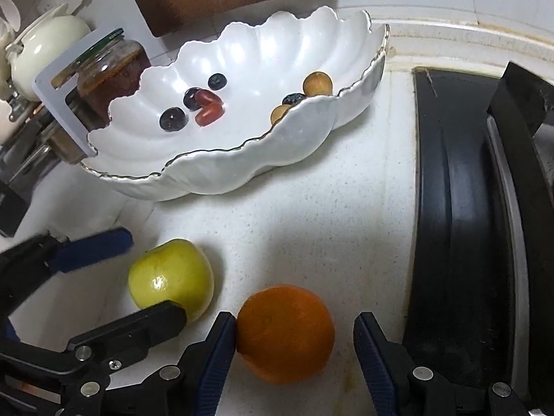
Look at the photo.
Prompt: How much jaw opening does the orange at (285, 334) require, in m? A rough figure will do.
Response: about 0.04 meters

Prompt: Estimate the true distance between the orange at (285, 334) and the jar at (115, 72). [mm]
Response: about 336 millimeters

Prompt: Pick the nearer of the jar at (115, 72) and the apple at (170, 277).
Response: the apple

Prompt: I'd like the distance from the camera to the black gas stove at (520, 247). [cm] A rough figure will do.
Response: about 11 centimeters

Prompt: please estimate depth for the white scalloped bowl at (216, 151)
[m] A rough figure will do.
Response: about 0.12 meters

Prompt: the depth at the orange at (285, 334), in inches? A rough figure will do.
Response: about 4 inches

